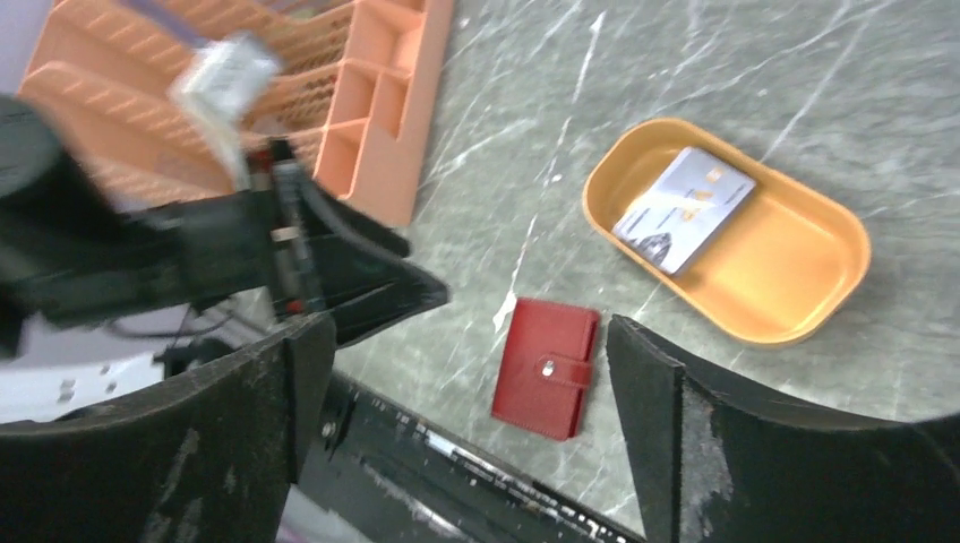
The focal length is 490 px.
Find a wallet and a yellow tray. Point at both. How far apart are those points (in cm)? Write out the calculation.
Wallet: at (545, 378), depth ≈ 39.0 cm
Yellow tray: at (774, 272), depth ≈ 34.0 cm
Offset across the image ≈ 17.6 cm
Depth offset = 39.0 - 34.0 = 5.0 cm
Straight-line distance = √(offset across the image² + depth offset²) = √(17.6² + 5.0²) = 18.3 cm
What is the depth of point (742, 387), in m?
0.088
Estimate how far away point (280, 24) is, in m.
0.615
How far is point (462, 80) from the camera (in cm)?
56.1
